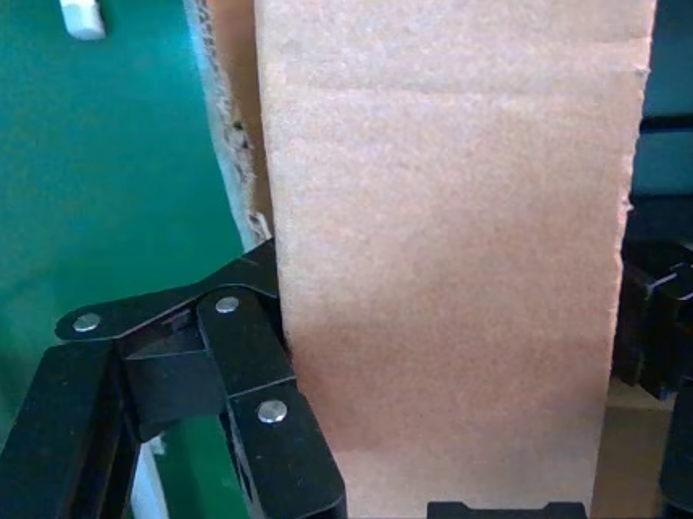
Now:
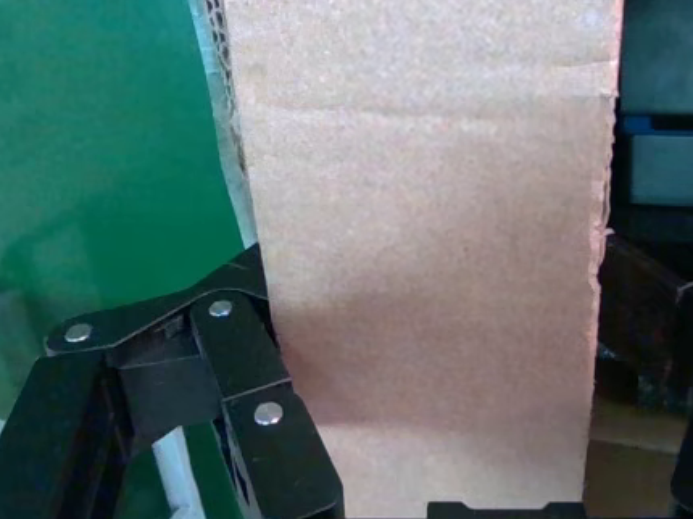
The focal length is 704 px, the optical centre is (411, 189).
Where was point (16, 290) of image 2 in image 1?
out of view
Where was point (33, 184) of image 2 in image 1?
[3, 243]
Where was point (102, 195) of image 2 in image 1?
[74, 251]
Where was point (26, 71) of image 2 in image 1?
out of view
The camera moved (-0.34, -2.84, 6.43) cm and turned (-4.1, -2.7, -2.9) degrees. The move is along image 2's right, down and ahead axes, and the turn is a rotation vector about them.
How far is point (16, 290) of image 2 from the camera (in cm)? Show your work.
In image 1: out of view, so can't triangulate
Depth by eye: about 195.8 cm
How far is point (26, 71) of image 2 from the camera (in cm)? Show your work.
In image 1: out of view, so can't triangulate
Depth by eye: about 155.0 cm
